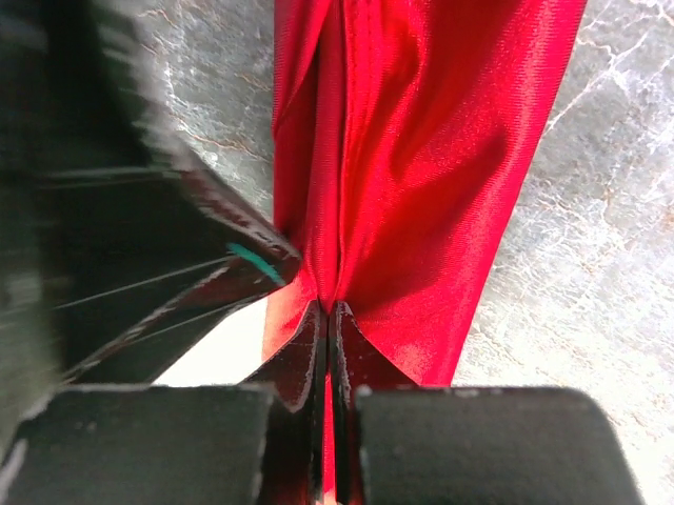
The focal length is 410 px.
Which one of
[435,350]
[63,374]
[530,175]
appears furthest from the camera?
[435,350]

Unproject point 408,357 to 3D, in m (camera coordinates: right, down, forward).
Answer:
(0.028, 0.040, 0.157)

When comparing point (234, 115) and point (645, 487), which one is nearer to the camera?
point (234, 115)

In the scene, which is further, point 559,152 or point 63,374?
point 559,152

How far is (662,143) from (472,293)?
7.4cm

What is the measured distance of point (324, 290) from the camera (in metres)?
0.144

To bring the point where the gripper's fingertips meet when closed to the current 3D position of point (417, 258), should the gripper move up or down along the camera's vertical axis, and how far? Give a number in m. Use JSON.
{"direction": "up", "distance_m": 0.019}

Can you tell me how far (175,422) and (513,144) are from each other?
0.401ft

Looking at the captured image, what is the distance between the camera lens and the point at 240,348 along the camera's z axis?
17.9 cm

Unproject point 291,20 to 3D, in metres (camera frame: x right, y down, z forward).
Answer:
(-0.013, -0.067, 0.118)

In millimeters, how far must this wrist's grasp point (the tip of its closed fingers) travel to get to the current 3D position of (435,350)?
44

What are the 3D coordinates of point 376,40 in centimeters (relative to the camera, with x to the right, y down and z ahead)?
(1.2, -6.2, 12.0)

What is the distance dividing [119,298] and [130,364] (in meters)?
0.021

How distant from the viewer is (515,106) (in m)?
0.120

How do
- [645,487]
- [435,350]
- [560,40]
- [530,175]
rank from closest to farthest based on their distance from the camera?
[560,40], [530,175], [435,350], [645,487]

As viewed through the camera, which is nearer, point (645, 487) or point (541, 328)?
point (541, 328)

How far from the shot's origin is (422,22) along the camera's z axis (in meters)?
0.118

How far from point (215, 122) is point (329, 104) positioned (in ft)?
0.131

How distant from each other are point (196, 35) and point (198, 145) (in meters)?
0.034

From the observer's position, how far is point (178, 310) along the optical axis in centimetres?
9.8

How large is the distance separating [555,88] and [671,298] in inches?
3.60

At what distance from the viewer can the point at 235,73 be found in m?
0.129

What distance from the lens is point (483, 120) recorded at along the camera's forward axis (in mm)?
123

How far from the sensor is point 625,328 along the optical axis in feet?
0.512

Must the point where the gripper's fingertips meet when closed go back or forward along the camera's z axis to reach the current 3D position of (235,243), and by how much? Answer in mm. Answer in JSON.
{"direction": "back", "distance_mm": 51}

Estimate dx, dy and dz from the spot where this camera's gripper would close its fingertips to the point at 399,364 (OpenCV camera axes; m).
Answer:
(0.027, 0.022, 0.010)

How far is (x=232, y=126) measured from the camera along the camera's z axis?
0.448ft
